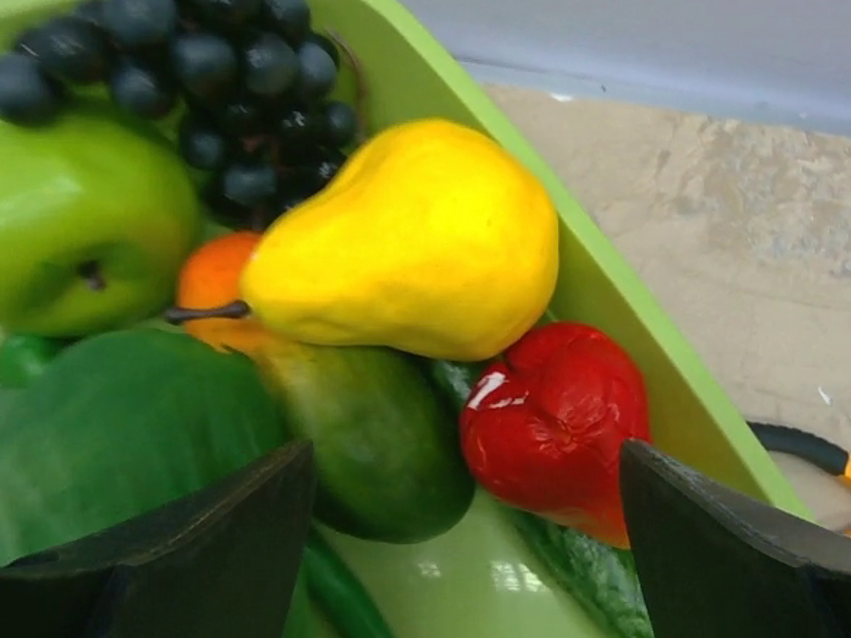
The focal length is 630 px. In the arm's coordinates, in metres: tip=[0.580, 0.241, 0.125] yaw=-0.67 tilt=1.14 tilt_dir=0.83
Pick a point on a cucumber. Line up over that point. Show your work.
Cucumber: pixel (587, 566)
Spot straight below the gripper: (440, 479)
Gap right in the picture ≈ 0.052 m
Gap up in the picture ≈ -0.025 m
Picture right, in the arm's axes = (cos(yaw), sin(yaw)) = (cos(-0.67), sin(-0.67)) = (0.784, -0.621)
Picture up, in the arm's axes = (-sin(yaw), cos(yaw)) = (0.621, 0.784)
Move = gap right · picture right + gap up · picture up = 0.052 · (0.784, -0.621) + (-0.025) · (0.621, 0.784) = (0.025, -0.052) m
Target = tip + move = (0.580, 0.241) + (0.025, -0.052) = (0.605, 0.189) m
Distance to move = √(0.025² + (-0.052)²) = 0.058 m
Lined up before the move (within 0.02 m)? 0.058 ≥ 0.02, so no
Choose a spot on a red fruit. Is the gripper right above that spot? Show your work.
Red fruit: pixel (550, 417)
Spot straight below the gripper: (440, 479)
Gap right in the picture ≈ 0.025 m
Gap up in the picture ≈ 0.012 m
Picture right, in the arm's axes = (cos(yaw), sin(yaw)) = (cos(-0.67), sin(-0.67)) = (0.784, -0.621)
Picture up, in the arm's axes = (-sin(yaw), cos(yaw)) = (0.621, 0.784)
Move = gap right · picture right + gap up · picture up = 0.025 · (0.784, -0.621) + 0.012 · (0.621, 0.784) = (0.027, -0.006) m
Target = tip + move = (0.580, 0.241) + (0.027, -0.006) = (0.607, 0.235) m
Distance to move = √(0.027² + (-0.006)²) = 0.028 m
Lined up (within 0.02 m)? 0.028 ≥ 0.02, so no
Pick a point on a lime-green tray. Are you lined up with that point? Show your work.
Lime-green tray: pixel (460, 586)
Spot straight below the gripper: (440, 479)
Gap right in the picture ≈ 0.012 m
Gap up in the picture ≈ -0.031 m
Picture right, in the arm's axes = (cos(yaw), sin(yaw)) = (cos(-0.67), sin(-0.67)) = (0.784, -0.621)
Picture up, in the arm's axes = (-sin(yaw), cos(yaw)) = (0.621, 0.784)
Move = gap right · picture right + gap up · picture up = 0.012 · (0.784, -0.621) + (-0.031) · (0.621, 0.784) = (-0.010, -0.032) m
Target = tip + move = (0.580, 0.241) + (-0.010, -0.032) = (0.570, 0.209) m
Distance to move = √((-0.010)² + (-0.032)²) = 0.034 m
Lined up (within 0.02 m)? 0.034 ≥ 0.02, so no
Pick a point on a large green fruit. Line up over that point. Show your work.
Large green fruit: pixel (52, 211)
Spot straight below the gripper: (440, 479)
Gap right in the picture ≈ -0.112 m
Gap up in the picture ≈ 0.066 m
Picture right, in the arm's axes = (cos(yaw), sin(yaw)) = (cos(-0.67), sin(-0.67)) = (0.784, -0.621)
Picture up, in the arm's axes = (-sin(yaw), cos(yaw)) = (0.621, 0.784)
Move = gap right · picture right + gap up · picture up = -0.112 · (0.784, -0.621) + 0.066 · (0.621, 0.784) = (-0.047, 0.121) m
Target = tip + move = (0.580, 0.241) + (-0.047, 0.121) = (0.533, 0.362) m
Distance to move = √((-0.047)² + 0.121²) = 0.130 m
Lined up before the move (within 0.02 m)? 0.130 ≥ 0.02, so no
